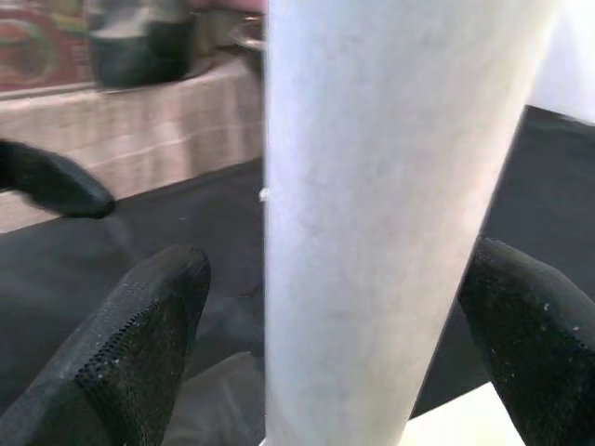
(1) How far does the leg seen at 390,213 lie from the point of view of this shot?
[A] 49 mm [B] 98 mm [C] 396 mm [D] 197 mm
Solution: A
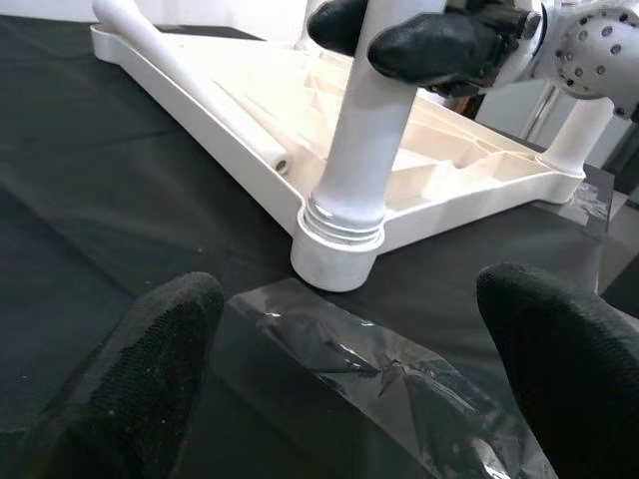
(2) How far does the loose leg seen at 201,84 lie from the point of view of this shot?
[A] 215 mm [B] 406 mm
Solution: B
